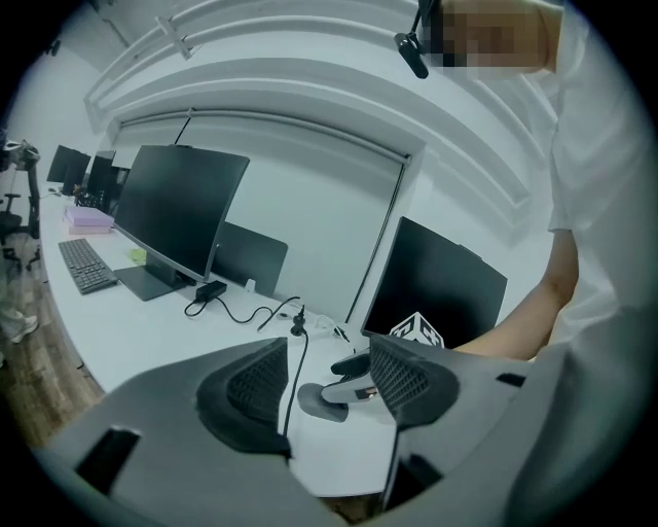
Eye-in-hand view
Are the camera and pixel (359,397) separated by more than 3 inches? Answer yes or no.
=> yes
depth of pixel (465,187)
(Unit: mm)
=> about 703 millimetres
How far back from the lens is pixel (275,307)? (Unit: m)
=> about 0.597 metres
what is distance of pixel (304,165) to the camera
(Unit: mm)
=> about 841 millimetres
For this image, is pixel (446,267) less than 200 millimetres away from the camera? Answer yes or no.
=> no
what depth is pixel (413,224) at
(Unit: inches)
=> about 14.7 inches
